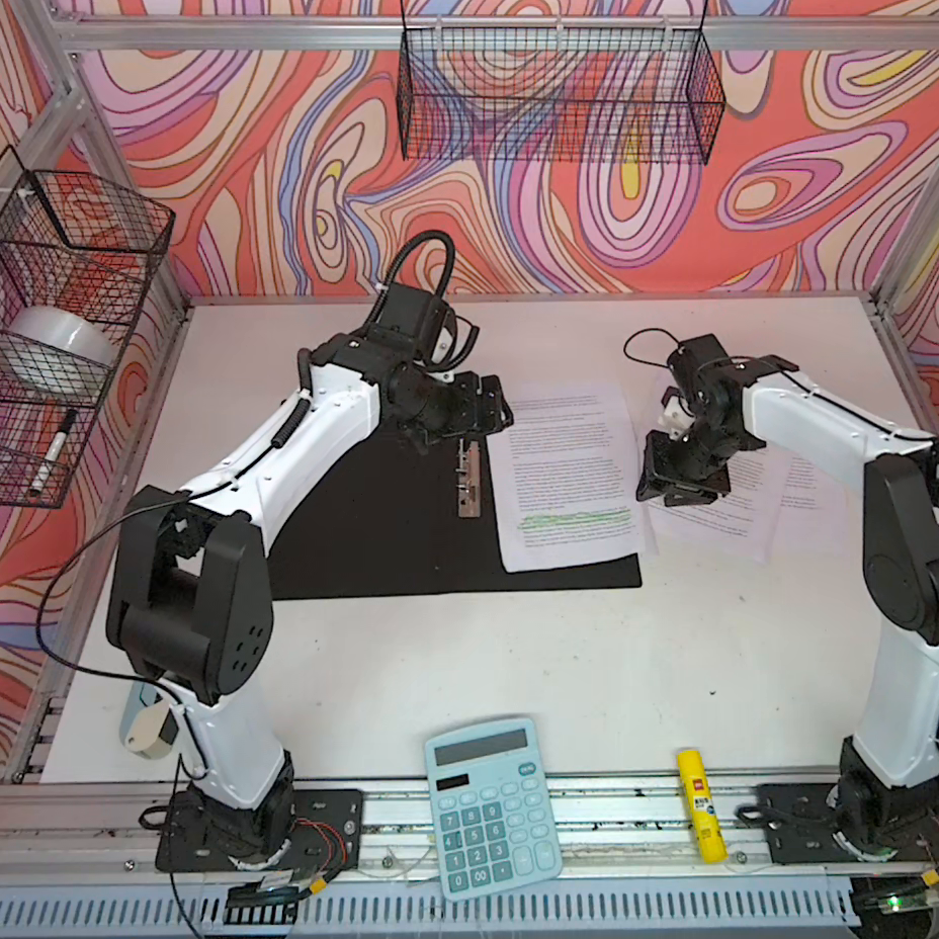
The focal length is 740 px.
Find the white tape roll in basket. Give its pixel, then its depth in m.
(53, 333), 0.747 m
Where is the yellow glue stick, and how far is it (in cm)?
(713, 846), 72.4 cm
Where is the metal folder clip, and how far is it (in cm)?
(467, 473), 100.5 cm
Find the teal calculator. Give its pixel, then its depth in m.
(490, 791), 0.750 m
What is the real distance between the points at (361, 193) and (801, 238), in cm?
71.0
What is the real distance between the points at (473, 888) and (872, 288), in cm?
108.2
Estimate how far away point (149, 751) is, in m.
0.769
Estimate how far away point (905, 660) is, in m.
0.581
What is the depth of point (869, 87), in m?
1.009
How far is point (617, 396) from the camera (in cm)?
110.3
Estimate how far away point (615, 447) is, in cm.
104.8
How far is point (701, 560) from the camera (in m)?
0.938
